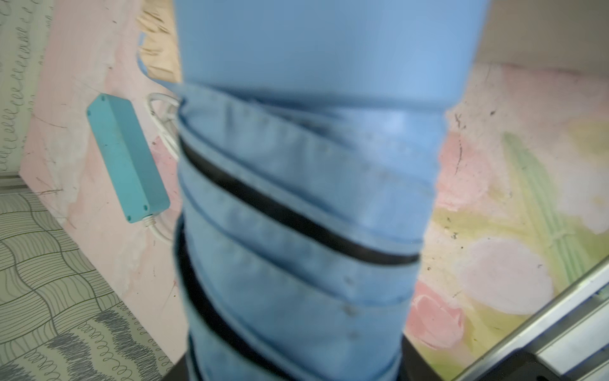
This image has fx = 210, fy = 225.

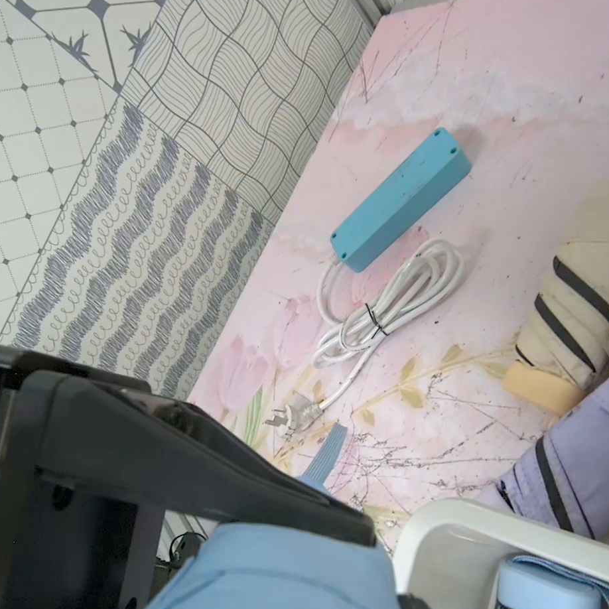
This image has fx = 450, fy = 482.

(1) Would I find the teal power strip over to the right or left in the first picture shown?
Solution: left
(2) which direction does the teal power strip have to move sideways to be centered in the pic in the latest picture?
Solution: left
